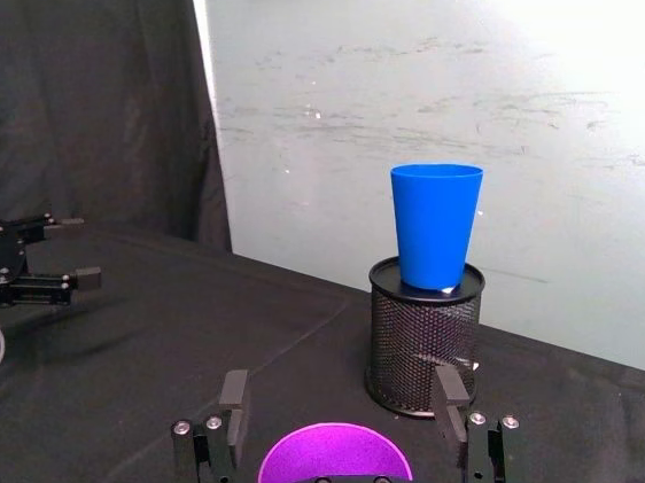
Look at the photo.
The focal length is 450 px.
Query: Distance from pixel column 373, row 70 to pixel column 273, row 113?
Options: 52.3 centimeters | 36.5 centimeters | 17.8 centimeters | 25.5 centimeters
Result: 25.5 centimeters
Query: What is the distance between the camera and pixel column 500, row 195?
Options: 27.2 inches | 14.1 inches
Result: 27.2 inches
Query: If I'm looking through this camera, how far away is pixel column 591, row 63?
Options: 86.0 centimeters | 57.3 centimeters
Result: 57.3 centimeters
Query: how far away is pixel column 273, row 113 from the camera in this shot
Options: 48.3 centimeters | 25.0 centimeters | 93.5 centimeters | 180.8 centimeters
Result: 93.5 centimeters
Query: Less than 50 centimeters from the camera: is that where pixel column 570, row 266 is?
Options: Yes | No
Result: No
